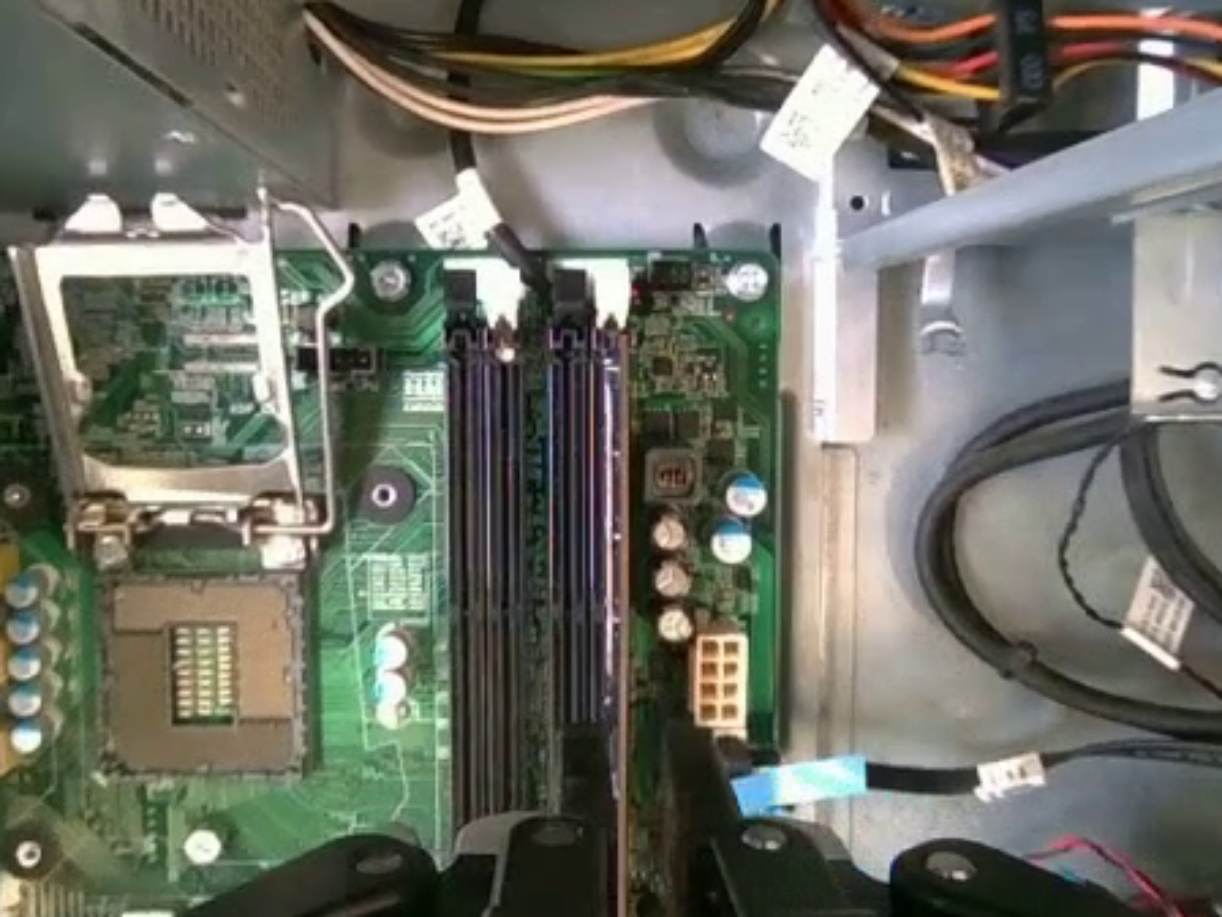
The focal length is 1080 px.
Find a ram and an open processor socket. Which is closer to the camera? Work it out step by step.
Ram: pixel (619, 580), depth ≈ 19.5 cm
Open processor socket: pixel (197, 673), depth ≈ 21.8 cm
Depths: 19.5 < 21.8
Answer: ram
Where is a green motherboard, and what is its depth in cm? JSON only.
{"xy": [240, 853], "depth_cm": 22.2}
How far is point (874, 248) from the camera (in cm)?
19.4
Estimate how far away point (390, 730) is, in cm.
22.1
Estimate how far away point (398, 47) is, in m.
0.20
